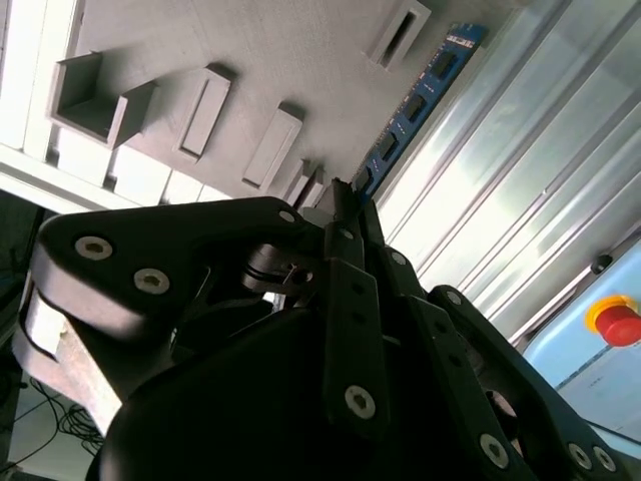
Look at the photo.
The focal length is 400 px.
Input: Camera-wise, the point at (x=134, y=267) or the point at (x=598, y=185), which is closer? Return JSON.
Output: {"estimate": "point at (x=134, y=267)"}
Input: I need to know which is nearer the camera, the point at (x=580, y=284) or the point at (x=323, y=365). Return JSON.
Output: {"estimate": "point at (x=323, y=365)"}
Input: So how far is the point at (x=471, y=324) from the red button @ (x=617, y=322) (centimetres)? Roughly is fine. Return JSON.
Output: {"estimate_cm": 24}
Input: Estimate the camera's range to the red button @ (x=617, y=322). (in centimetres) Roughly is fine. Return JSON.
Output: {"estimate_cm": 28}
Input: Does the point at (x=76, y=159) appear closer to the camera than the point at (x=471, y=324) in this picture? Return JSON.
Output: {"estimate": false}
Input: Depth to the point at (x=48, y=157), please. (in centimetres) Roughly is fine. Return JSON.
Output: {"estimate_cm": 27}
